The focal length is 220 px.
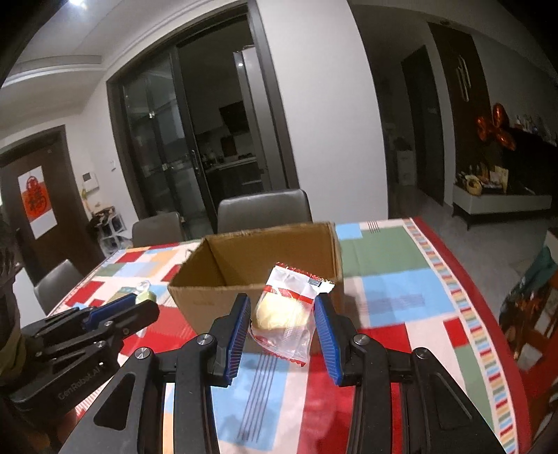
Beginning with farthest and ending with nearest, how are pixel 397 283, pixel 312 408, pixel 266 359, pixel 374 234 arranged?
pixel 374 234, pixel 397 283, pixel 266 359, pixel 312 408

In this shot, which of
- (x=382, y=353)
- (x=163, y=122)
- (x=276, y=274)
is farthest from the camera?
(x=163, y=122)

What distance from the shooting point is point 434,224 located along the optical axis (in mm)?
1857

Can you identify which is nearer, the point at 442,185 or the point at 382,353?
the point at 382,353

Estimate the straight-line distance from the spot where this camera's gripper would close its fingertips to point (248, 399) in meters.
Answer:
0.22

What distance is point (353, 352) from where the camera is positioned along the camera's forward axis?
0.249 feet

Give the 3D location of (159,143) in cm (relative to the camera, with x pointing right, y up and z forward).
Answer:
(-105.4, 83.1, 149.0)

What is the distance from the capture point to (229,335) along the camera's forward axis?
0.276 ft

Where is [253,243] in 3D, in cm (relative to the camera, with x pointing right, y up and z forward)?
(-5.1, -0.6, 37.3)

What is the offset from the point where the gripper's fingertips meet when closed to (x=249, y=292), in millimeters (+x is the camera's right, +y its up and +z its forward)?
(-38, -22, 105)

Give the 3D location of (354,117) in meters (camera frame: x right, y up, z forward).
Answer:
(0.446, 0.755, 1.110)

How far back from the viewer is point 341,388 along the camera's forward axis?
0.23 meters

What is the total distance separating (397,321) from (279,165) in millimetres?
1368

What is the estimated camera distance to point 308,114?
115.5 centimetres

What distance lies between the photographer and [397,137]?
283.0 centimetres

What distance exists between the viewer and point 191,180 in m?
1.64

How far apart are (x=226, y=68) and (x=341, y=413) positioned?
403.9 cm

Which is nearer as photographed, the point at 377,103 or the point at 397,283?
the point at 397,283

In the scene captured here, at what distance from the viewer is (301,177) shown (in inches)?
53.80

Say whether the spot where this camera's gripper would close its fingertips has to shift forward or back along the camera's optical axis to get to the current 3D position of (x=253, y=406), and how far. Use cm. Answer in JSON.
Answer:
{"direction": "forward", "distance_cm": 10.0}

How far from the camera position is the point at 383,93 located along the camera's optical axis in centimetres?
258.7

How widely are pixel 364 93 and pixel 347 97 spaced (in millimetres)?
114

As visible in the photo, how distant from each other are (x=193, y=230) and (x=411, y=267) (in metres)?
1.84

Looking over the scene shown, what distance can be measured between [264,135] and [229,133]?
245.9cm

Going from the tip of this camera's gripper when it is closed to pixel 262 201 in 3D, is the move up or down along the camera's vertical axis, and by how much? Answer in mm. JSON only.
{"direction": "up", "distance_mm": 178}

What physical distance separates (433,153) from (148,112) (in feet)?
10.73

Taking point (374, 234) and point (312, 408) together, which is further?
point (374, 234)
